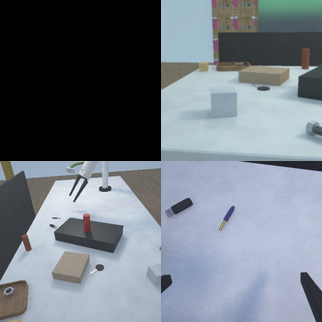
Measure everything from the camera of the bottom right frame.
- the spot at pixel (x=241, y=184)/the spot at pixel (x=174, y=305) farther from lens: spot at pixel (x=241, y=184)
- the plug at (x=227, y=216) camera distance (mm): 228
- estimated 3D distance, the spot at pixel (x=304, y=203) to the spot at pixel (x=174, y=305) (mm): 241
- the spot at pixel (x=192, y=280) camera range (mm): 215
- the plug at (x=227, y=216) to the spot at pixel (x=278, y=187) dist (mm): 101
